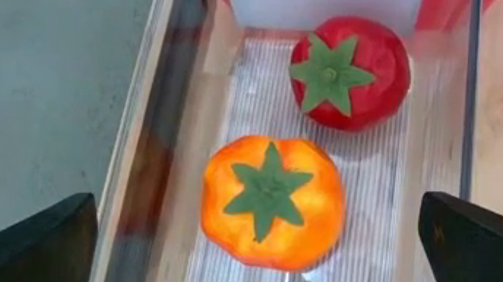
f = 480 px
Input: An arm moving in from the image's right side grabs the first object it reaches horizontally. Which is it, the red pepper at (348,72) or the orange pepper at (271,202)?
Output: The red pepper
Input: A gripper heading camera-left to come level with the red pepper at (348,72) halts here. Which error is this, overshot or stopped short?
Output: Overshot
